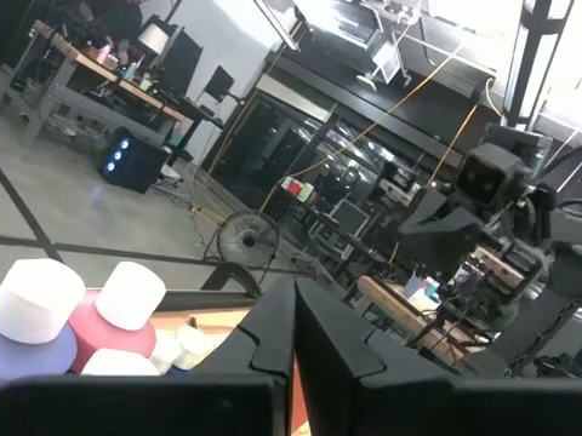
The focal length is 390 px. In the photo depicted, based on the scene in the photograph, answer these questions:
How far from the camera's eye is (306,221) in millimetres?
4699

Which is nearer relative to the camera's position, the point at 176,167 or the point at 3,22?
the point at 3,22

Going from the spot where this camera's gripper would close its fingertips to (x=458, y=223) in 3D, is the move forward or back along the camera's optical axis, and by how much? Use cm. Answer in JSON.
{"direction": "forward", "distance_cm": 27.2}

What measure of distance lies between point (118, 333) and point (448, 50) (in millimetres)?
4545

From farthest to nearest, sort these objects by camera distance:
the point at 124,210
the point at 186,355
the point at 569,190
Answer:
1. the point at 569,190
2. the point at 124,210
3. the point at 186,355

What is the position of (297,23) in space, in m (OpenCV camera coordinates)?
(0.072, -2.354, 4.775)

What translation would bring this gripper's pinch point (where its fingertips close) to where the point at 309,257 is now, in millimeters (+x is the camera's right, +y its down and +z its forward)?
(207, 443, 4519)

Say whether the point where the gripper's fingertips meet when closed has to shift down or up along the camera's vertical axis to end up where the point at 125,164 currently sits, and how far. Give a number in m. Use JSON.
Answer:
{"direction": "up", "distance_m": 0.520}

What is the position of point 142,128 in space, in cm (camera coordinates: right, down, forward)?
(-143.4, -85.7, 369.7)

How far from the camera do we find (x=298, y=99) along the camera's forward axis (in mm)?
5023

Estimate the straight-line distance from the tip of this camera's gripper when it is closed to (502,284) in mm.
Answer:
338

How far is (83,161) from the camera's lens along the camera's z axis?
3.577 meters

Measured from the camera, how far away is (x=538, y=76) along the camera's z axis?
95.97 inches

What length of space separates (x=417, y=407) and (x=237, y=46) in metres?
5.206

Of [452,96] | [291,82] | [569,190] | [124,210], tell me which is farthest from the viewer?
[291,82]

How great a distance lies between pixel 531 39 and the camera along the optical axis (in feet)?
7.051

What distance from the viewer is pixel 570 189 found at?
387.3 cm

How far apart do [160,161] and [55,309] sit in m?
3.881

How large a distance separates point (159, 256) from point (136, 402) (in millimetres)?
3014

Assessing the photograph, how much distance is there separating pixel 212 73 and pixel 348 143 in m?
1.842

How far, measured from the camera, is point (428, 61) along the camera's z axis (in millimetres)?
4386

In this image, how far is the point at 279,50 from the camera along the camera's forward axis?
5.188m

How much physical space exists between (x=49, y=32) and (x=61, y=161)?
3.580ft

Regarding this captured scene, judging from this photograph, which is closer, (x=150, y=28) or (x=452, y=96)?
(x=150, y=28)

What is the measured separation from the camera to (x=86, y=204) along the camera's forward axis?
2.852m

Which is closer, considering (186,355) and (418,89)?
(186,355)

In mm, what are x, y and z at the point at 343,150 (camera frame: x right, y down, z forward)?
(621, -805, 4778)
